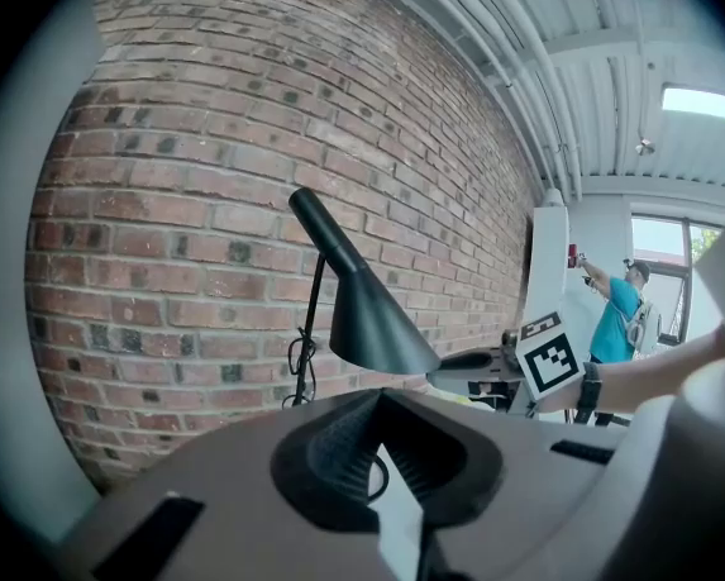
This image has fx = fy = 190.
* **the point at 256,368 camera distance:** 35 centimeters
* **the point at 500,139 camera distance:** 83 centimeters
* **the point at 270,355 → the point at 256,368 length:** 4 centimeters
